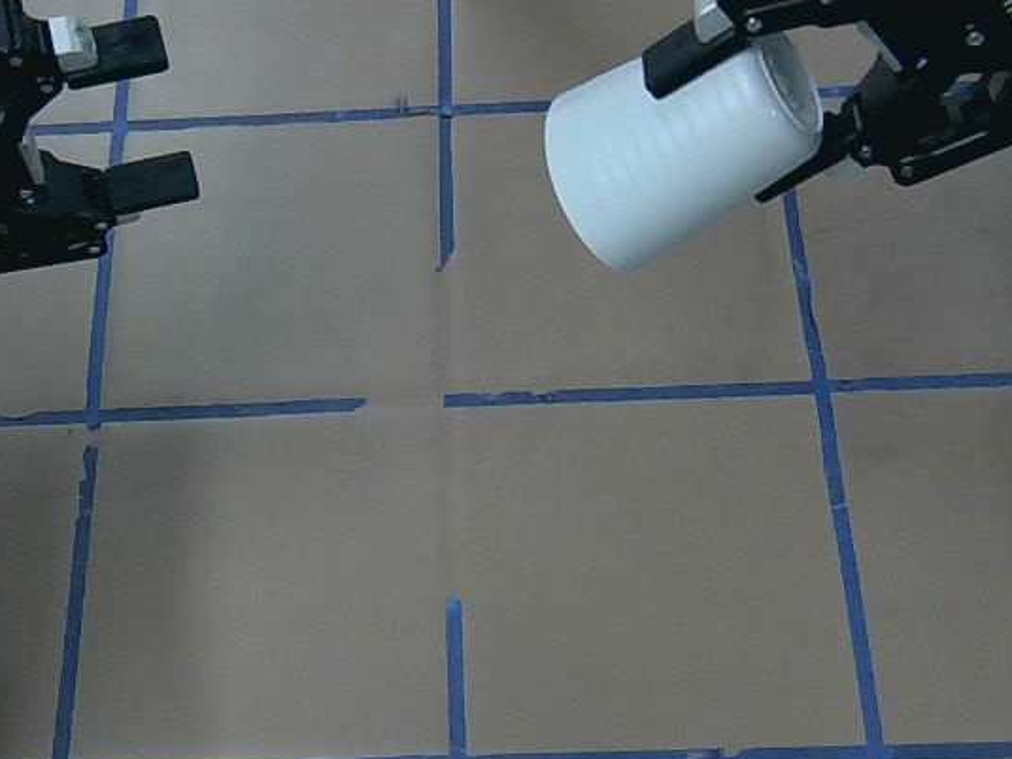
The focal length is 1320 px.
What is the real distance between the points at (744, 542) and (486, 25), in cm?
44.9
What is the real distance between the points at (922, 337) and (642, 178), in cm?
48.3
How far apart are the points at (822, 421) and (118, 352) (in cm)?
47.7
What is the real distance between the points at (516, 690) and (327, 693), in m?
0.115
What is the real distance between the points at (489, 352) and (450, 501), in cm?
11.1
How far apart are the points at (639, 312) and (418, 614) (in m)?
0.259
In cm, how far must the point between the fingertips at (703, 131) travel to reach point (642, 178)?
3.9
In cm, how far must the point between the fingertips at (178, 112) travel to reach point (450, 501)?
38.7
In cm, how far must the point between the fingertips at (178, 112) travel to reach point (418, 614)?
39.4
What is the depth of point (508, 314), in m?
0.906
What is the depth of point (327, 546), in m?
0.843
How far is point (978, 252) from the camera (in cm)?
90.6
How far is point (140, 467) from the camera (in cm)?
87.4
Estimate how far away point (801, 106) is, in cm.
48.1
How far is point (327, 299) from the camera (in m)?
0.919
